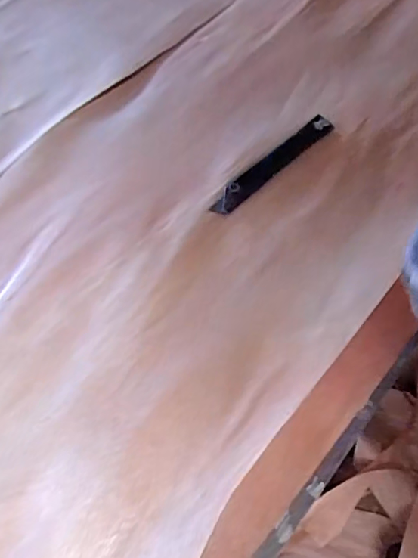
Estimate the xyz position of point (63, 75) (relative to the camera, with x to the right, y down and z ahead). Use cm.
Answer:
(-16.7, -23.9, 59.9)

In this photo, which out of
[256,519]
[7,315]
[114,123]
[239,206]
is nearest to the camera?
[256,519]

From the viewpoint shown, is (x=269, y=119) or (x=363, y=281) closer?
(x=363, y=281)

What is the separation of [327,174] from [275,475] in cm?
30.0

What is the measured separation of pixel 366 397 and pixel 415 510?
29.45 inches

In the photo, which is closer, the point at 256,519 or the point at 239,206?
the point at 256,519

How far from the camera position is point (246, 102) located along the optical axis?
1.881 feet

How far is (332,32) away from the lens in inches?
24.45

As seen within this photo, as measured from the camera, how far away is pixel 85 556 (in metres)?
0.378

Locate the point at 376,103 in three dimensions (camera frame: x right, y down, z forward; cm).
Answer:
(19.4, -20.1, 55.6)

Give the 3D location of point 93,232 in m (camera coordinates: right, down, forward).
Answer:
(-0.106, -0.044, 0.480)

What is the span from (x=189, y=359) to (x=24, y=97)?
0.367 m

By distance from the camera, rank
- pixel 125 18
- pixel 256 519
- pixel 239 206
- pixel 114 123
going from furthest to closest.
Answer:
pixel 125 18 > pixel 114 123 > pixel 239 206 > pixel 256 519

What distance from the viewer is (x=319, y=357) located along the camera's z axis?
1.412 ft

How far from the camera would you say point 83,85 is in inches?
23.42

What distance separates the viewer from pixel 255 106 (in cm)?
57.2

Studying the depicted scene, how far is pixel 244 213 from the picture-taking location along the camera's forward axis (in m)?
0.487

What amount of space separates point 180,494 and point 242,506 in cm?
4.9

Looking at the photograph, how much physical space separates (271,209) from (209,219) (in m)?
0.063

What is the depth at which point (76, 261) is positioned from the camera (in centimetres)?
46.6

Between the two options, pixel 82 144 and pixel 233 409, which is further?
pixel 82 144

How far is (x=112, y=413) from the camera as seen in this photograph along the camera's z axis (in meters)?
0.415

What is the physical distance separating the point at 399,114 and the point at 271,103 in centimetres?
14.6
